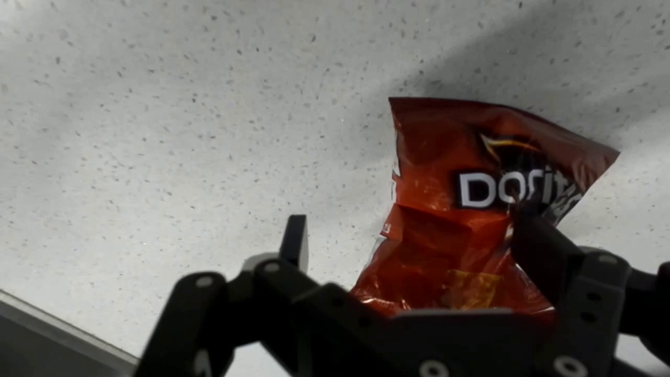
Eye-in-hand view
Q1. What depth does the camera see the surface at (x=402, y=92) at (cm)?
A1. 19.9

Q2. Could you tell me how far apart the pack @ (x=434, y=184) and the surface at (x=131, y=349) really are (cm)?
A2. 36.0

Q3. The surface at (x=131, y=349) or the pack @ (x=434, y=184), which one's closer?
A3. pack @ (x=434, y=184)

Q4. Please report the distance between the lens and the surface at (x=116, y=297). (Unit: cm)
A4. 32.4

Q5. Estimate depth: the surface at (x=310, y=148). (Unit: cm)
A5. 22.2

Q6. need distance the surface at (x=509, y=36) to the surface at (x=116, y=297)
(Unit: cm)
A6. 34.7

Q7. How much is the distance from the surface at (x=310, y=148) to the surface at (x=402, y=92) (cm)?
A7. 6.1

